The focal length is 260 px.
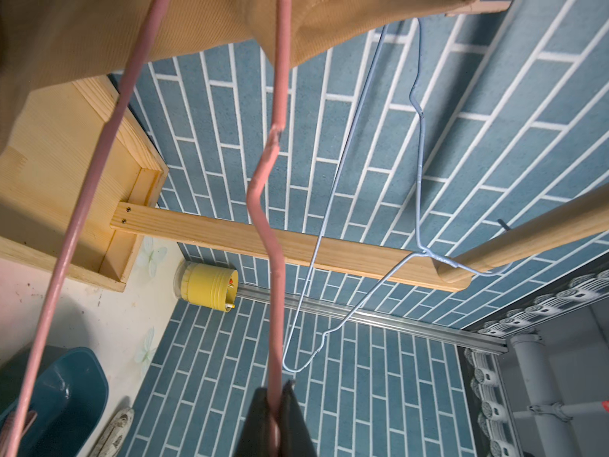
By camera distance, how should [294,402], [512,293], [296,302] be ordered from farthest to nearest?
1. [296,302]
2. [512,293]
3. [294,402]

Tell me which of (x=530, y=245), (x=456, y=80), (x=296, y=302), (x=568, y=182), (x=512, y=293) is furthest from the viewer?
(x=296, y=302)

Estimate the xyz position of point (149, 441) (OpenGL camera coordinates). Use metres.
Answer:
(-0.381, -0.488, -0.556)

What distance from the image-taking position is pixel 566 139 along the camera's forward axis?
361mm

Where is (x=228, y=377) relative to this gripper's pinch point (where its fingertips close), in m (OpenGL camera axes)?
(-0.199, -0.328, -0.570)

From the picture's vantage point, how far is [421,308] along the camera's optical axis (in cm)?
74.2

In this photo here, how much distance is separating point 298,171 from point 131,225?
296 millimetres

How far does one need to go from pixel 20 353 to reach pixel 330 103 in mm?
511

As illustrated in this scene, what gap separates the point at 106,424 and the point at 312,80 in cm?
70.4

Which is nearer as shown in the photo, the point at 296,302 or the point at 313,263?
the point at 313,263

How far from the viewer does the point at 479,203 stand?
448 mm

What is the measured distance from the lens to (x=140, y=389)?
24.32 inches

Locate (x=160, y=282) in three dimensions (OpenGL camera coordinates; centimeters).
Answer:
(-36.3, -12.8, -59.7)

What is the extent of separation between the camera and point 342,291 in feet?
2.438

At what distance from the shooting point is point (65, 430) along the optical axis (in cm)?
32.7

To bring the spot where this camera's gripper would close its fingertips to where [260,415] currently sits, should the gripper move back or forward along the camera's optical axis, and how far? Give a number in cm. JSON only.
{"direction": "back", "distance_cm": 2.0}

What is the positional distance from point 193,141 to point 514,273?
0.656m

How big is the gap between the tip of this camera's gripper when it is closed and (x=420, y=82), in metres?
0.352

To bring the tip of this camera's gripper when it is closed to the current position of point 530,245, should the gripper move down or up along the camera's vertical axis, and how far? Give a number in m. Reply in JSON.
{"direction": "up", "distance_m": 0.040}

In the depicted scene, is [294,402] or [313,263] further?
[313,263]

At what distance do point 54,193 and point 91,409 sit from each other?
318 mm

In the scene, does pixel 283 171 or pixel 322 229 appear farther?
pixel 322 229

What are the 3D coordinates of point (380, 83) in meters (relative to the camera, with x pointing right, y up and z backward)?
(0.088, 0.161, -0.333)

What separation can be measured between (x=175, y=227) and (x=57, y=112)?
200 millimetres

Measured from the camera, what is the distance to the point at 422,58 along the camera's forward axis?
31.2cm

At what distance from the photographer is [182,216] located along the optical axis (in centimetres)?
41.4

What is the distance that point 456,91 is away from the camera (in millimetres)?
333
